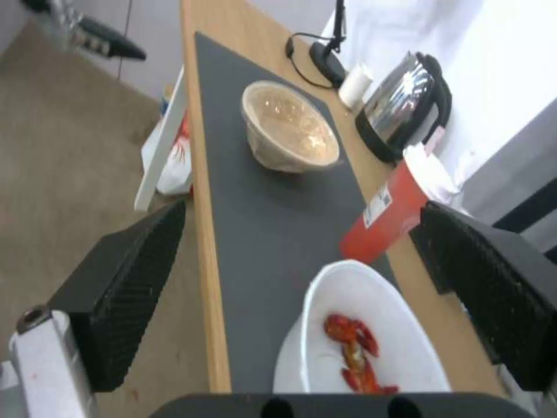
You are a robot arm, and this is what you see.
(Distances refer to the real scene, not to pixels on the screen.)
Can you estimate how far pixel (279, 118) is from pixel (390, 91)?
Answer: Around 417 millimeters.
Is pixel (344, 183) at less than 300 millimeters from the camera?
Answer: Nope.
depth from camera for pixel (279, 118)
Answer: Pixel (279, 118) sits about 547 millimeters away.
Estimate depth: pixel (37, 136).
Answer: The camera is 1139 millimeters from pixel (37, 136).
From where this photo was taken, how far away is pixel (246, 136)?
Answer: I'd say 528 millimeters.
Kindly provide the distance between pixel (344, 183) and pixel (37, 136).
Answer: Estimated: 1252 millimeters.
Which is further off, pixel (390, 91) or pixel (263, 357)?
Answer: The more distant is pixel (390, 91).
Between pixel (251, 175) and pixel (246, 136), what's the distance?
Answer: They're about 73 millimeters apart.
